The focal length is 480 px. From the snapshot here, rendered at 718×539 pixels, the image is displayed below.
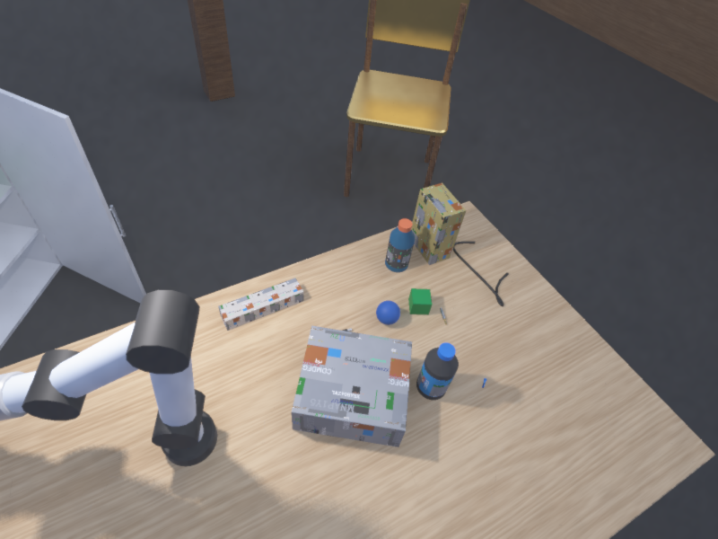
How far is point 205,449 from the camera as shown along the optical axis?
822mm

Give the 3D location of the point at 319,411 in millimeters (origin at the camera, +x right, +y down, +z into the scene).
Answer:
(-67, 245, 830)

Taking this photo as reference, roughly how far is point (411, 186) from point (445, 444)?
69.97 inches

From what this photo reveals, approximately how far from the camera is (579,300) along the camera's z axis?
83.01 inches

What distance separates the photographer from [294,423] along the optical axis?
863mm

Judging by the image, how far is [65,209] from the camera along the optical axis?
1617 mm

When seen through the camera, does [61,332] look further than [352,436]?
Yes

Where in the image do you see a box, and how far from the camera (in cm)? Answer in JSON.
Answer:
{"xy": [261, 304], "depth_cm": 101.4}

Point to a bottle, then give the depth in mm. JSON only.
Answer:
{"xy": [400, 246], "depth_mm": 1076}

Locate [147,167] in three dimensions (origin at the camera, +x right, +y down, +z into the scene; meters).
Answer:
(-1.065, -0.513, 2.424)

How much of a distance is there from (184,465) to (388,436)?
0.354 m

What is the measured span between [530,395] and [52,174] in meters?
1.496

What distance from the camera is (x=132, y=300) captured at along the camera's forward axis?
1.919 meters

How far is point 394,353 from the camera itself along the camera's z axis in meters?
0.915

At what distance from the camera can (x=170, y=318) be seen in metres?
0.560

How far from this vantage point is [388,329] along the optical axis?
104.4 centimetres

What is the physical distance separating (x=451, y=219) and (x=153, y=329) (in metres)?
0.702

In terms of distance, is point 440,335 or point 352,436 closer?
point 352,436
